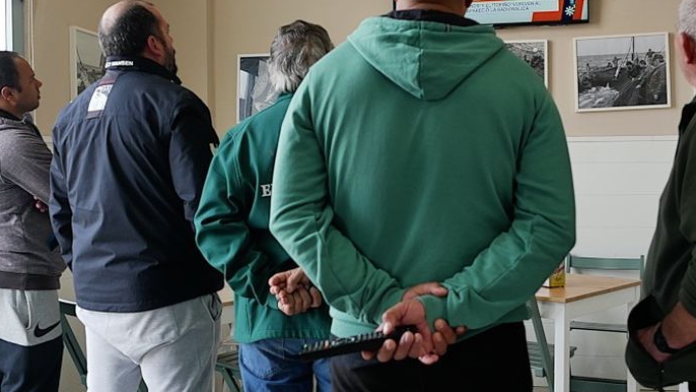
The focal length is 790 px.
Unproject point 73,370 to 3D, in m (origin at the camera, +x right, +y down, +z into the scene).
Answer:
(-1.42, 0.90, 4.24)

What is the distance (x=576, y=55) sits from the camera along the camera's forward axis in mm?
4750

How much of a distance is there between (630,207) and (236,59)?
2713mm

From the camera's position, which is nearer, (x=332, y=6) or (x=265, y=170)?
(x=265, y=170)

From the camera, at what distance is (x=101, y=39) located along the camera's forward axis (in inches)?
89.5

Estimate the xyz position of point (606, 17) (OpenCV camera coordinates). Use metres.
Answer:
(1.57, -1.09, 4.71)

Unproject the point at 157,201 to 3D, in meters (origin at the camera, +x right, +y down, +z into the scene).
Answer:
(-0.50, 0.01, 2.16)

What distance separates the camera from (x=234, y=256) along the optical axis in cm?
195

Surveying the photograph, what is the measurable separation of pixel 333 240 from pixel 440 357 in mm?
274

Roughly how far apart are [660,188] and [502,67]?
3.59 metres

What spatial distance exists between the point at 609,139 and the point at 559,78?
49 cm

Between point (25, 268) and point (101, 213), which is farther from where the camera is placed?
point (25, 268)

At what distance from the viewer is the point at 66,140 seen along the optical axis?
90.0 inches

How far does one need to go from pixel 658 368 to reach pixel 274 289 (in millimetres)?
867

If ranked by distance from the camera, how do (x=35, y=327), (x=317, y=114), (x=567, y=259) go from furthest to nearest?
(x=567, y=259), (x=35, y=327), (x=317, y=114)

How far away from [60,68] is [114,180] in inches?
91.1

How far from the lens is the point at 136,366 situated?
2279mm

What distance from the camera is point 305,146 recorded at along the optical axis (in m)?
1.41

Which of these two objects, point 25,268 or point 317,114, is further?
point 25,268

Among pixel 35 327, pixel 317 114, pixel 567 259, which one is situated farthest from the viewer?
pixel 567 259

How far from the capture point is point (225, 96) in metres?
5.36

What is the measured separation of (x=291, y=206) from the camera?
1393 mm

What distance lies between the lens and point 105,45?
2256 millimetres
